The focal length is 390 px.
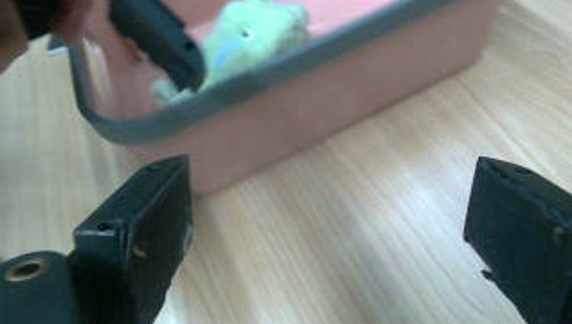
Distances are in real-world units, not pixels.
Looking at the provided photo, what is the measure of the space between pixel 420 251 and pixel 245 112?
0.396ft

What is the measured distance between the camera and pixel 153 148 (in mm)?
200

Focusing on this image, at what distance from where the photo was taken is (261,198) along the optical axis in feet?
0.82

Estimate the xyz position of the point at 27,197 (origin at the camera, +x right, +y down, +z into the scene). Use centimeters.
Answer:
(-18.9, 2.6, 28.6)

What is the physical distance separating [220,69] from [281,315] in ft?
0.51

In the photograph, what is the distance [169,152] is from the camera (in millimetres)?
206

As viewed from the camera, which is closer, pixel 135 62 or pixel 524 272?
pixel 524 272

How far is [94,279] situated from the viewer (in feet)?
0.22

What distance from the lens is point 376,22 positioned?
0.637ft

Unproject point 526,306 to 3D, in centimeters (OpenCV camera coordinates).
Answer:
(4.8, 2.9, 7.7)

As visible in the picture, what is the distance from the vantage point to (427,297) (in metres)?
0.20

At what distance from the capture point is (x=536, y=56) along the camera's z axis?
0.886ft

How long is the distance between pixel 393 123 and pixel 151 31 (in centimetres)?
18.0

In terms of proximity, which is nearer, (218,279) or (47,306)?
(47,306)

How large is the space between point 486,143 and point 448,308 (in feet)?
0.35

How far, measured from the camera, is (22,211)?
0.28 meters

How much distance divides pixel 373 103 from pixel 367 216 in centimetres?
7.6

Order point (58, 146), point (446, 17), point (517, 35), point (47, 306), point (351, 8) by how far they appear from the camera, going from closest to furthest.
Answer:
point (47, 306) → point (446, 17) → point (517, 35) → point (58, 146) → point (351, 8)

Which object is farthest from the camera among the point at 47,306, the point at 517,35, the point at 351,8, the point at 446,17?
the point at 351,8

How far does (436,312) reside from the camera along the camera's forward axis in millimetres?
194

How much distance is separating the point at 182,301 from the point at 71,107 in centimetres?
20.6

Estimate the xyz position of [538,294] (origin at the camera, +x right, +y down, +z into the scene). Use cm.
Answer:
(4.8, 2.5, 7.3)
